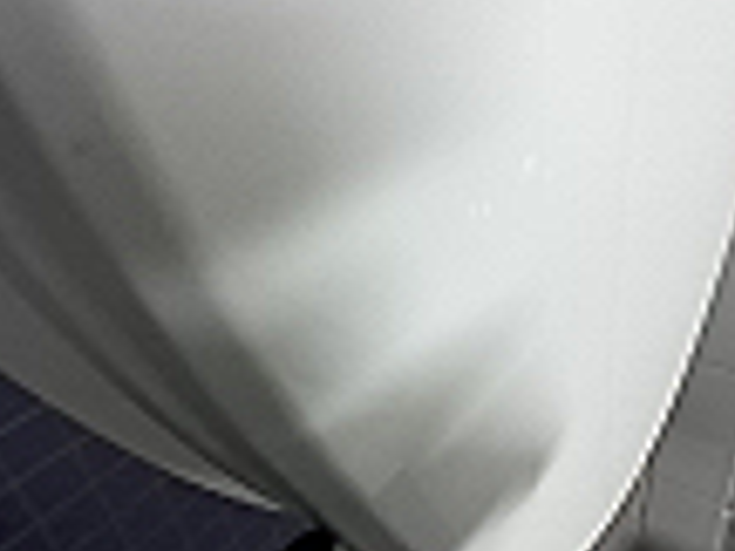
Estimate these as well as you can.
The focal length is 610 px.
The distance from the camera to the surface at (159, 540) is 663 mm.
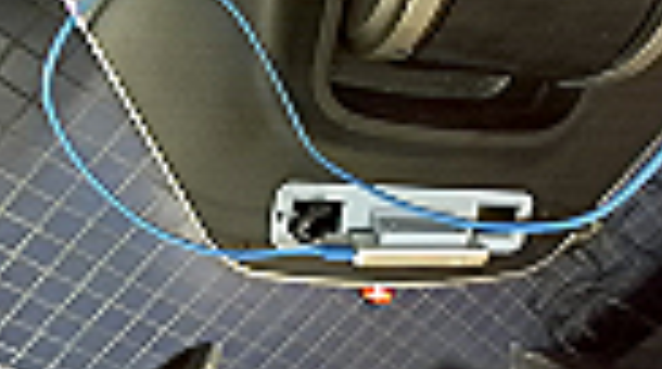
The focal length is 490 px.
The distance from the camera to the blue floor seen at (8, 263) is 644 mm.
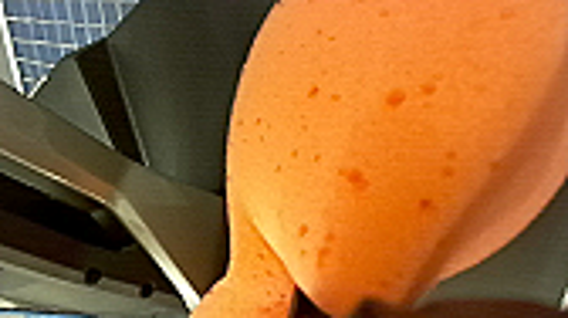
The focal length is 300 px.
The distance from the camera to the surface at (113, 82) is 380 mm.
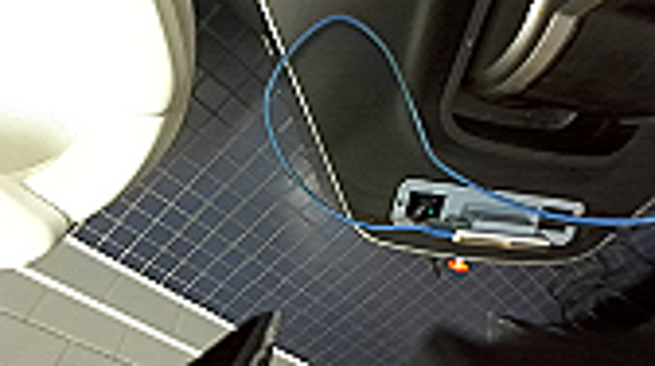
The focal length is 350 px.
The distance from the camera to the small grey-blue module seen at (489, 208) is 377 mm.
